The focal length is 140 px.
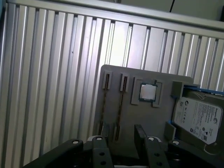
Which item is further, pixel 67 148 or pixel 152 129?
pixel 152 129

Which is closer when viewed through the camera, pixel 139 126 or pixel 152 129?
pixel 139 126

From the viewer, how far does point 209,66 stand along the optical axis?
0.312m

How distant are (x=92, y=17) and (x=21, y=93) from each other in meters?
0.225

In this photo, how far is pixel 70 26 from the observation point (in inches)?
11.47

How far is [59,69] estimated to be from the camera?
0.977 feet

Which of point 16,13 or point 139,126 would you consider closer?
point 139,126

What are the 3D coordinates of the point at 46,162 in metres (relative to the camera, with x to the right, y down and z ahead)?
(-0.038, 0.044, 0.079)

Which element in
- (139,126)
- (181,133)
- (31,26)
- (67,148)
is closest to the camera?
(67,148)

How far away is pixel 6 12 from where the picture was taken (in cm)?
28.3

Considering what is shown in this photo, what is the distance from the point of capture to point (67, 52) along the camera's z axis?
0.970 feet

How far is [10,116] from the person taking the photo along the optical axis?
301mm

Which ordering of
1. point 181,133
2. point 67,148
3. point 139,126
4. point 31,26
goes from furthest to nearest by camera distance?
point 31,26, point 181,133, point 139,126, point 67,148

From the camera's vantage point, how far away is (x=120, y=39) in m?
0.298

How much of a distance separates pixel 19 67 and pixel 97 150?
0.288 meters

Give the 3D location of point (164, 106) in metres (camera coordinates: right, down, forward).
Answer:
(0.117, 0.046, 0.306)

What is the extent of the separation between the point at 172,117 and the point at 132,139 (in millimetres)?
102

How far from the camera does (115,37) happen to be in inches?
11.70

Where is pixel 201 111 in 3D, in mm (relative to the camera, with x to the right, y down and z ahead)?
(145, 42, 224)

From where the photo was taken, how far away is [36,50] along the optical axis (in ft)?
0.959

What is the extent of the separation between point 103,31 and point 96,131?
215 millimetres

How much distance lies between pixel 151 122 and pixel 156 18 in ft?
0.754

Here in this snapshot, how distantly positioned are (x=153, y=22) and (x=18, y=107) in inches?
13.78
